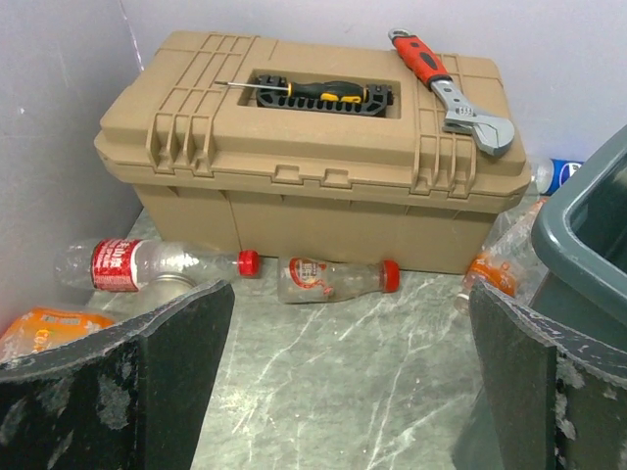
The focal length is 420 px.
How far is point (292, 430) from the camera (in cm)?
43.3
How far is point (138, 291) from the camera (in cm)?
50.1
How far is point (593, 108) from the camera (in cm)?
63.9
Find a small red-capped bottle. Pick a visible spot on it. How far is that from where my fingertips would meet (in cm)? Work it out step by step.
Where the fingertips would meet: pixel (349, 287), depth ≈ 14.9 cm
Small red-capped bottle: pixel (314, 281), depth ≈ 49.5 cm
Forward = object depth - fingertip depth = 49.5 - 14.9 = 34.6 cm
Right of the fingertips ≈ -5.5 cm
Down from the fingertips ≈ 3.4 cm
Total distance = sqrt(forward^2 + right^2 + down^2) = sqrt(34.6^2 + (-5.5)^2 + 3.4^2) = 35.2 cm
